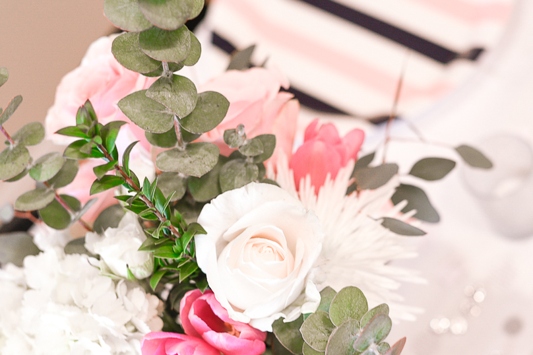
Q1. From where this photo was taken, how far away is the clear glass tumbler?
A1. 840 mm.

